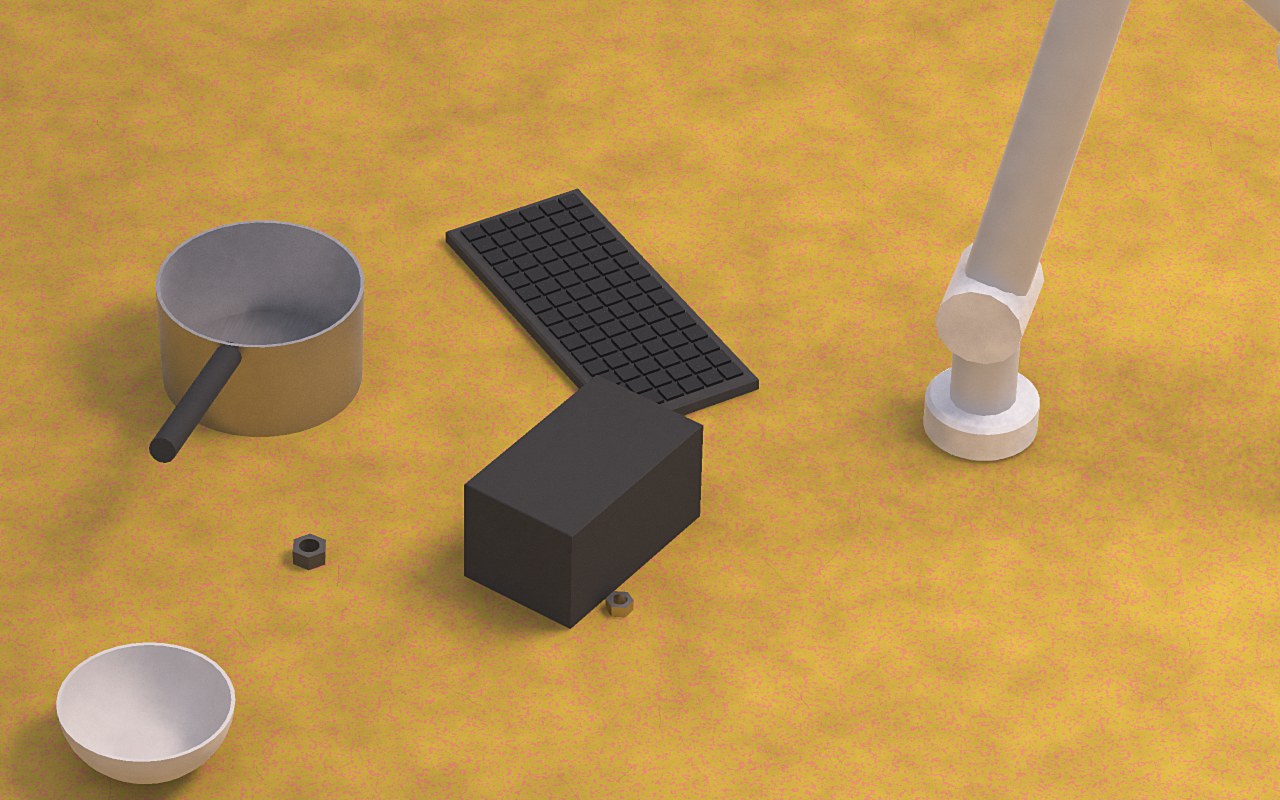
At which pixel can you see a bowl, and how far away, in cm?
(146, 711), 425.1 cm

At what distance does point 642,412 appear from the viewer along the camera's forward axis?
440.8 centimetres

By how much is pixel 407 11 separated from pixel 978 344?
0.792m

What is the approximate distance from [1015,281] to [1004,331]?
0.042 meters

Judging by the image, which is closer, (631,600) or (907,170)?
(631,600)

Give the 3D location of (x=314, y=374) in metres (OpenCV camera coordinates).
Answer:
(-0.264, -0.021, 4.500)

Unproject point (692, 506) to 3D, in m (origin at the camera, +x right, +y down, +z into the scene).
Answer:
(0.042, 0.085, 4.438)

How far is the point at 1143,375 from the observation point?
4.612 metres

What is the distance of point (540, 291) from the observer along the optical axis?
4659 millimetres

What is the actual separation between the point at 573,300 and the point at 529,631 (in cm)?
40.7

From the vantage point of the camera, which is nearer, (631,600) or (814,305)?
(631,600)

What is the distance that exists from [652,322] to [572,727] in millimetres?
491

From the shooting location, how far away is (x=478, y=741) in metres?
4.243

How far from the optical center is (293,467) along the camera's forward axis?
4.495 m

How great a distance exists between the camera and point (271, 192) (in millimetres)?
4785

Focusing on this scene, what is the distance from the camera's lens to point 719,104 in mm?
4900

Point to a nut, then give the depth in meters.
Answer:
[309, 551], 4.413 meters

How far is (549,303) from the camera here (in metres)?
4.648
